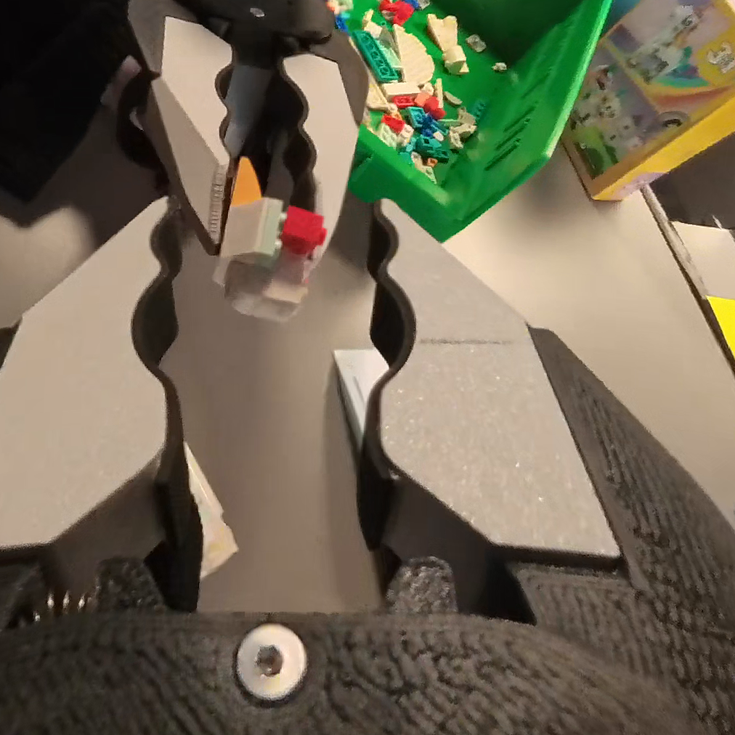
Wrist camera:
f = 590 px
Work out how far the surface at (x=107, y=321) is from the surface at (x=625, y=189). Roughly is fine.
about 49 cm
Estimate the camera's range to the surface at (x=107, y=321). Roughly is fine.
about 9 cm
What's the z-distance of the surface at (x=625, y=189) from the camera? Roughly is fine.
about 49 cm
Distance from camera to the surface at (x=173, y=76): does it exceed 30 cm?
no
